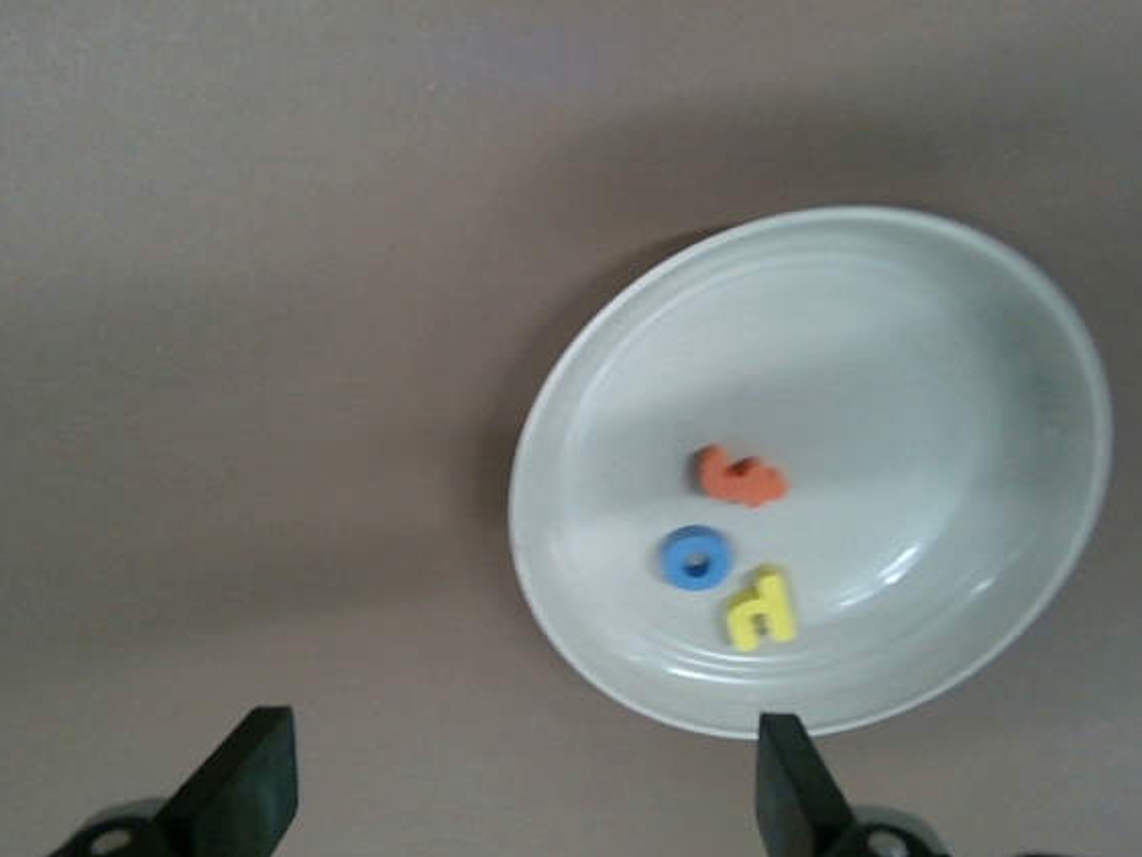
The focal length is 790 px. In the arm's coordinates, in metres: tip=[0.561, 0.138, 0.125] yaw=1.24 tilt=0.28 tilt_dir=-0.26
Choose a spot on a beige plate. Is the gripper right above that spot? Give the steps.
Beige plate: at (947, 340)
Where the gripper would land: (542, 501)
Error right in the picture ≈ 0.135 m
Error up in the picture ≈ 0.047 m
Picture right, in the arm's axes = (cos(yaw), sin(yaw)) = (cos(1.24), sin(1.24)) = (0.325, 0.946)
Picture up, in the arm's axes = (-sin(yaw), cos(yaw)) = (-0.946, 0.325)
Move = error right × picture right + error up × picture up = 0.135 × (0.325, 0.946) + 0.047 × (-0.946, 0.325) = (-0.001, 0.143) m
New position = tip + move = (0.561, 0.138) + (-0.001, 0.143) = (0.560, 0.281) m
Distance to move = √((-0.001)² + 0.143²) = 0.143 m
Lined up (within 0.02 m)? 0.143 ≥ 0.02, so no
